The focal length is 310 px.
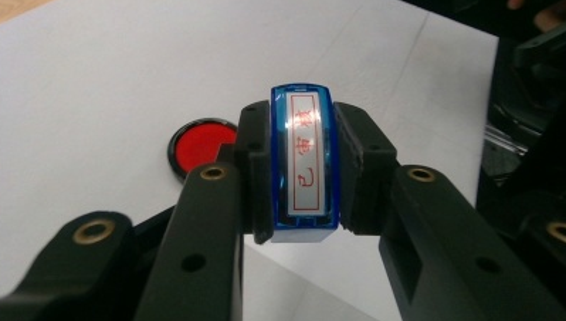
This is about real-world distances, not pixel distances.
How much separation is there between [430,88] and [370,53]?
8.4 cm

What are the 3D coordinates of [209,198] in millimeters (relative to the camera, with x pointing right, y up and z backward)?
(-17, -9, -70)

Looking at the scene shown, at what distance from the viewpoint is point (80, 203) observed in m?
0.223

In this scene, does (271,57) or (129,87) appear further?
(271,57)

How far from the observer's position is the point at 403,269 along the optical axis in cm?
7.7

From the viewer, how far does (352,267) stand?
0.230m

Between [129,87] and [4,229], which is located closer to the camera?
[4,229]

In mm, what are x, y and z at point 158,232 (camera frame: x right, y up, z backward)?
(-31, -18, -77)

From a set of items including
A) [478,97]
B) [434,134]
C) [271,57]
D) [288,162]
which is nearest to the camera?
[288,162]

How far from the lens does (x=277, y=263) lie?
0.223 metres

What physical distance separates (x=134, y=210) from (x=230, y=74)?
0.557 feet

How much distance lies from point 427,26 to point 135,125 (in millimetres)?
416

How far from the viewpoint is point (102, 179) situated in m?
0.236

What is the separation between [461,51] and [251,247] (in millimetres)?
394

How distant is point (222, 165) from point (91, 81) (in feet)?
0.902

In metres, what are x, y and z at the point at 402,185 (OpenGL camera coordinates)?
(0.029, -0.006, -0.076)

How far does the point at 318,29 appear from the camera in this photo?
39.6cm

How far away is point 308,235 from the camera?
110 millimetres

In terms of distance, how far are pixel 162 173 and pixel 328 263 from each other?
14.8cm

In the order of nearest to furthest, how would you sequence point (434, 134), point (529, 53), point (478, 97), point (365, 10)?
1. point (529, 53)
2. point (434, 134)
3. point (478, 97)
4. point (365, 10)

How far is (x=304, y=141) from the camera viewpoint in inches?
4.10

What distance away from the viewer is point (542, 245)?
0.202ft

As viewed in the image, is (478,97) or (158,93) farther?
(478,97)
